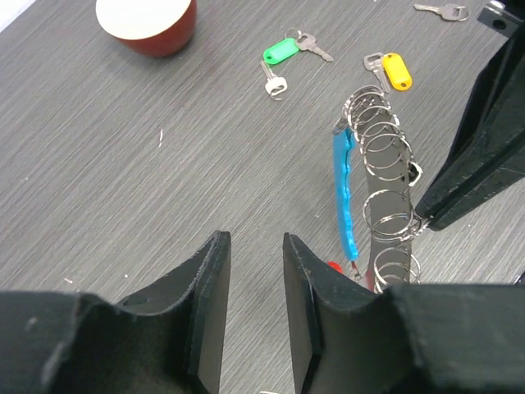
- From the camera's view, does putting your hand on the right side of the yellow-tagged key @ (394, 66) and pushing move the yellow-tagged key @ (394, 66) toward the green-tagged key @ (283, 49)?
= yes
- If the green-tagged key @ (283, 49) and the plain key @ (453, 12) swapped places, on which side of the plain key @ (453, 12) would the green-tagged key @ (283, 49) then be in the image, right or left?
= right
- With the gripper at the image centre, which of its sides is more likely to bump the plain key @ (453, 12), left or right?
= right
